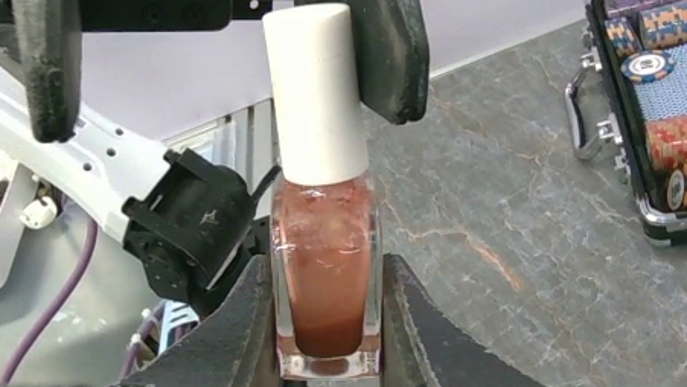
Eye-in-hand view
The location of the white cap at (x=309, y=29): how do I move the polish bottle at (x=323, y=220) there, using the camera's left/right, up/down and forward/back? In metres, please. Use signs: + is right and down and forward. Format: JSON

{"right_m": -0.002, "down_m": -0.032, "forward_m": -0.005}

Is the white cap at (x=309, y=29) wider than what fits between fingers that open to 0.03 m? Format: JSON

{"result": false}

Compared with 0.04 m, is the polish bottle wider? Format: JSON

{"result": false}

